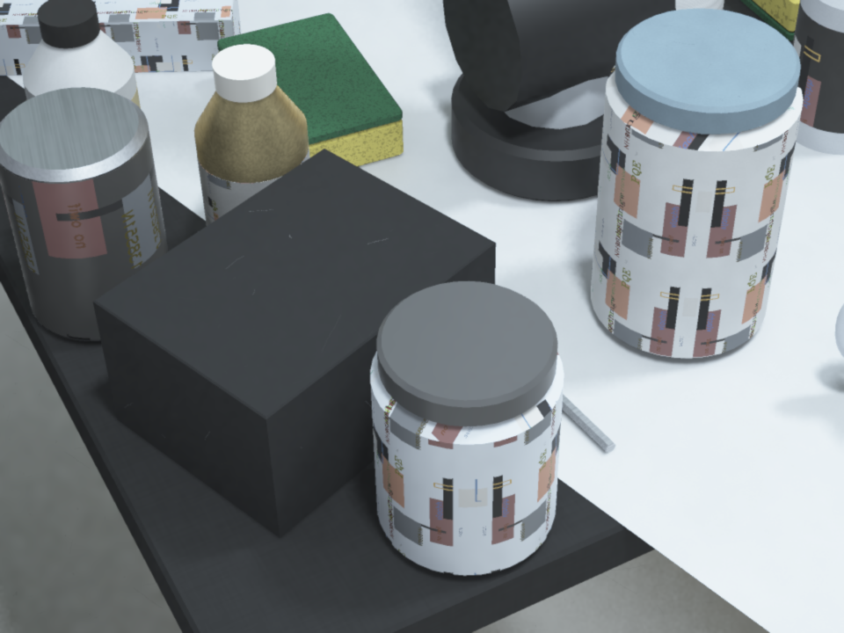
extra camera distance the spot at pixel (183,189) compared to the box located at (277,332) (centimeters): 20.2
3D distance between the box located at (277,332) and the can located at (79,201) (centimeters): 12.3
the jar located at (467,426) distance from viewpoint (centimeters): 65.0
the can located at (79,201) camera distance (centimeters): 76.0
depth at the spot at pixel (540,328) (centimeters): 66.9
d_depth(the spot at pixel (301,86), the spot at pixel (105,342)) (centimeters): 18.7
depth at the spot at pixel (562,316) (centimeters): 83.5
distance camera to the spot at pixel (766,281) (centimeters): 79.4
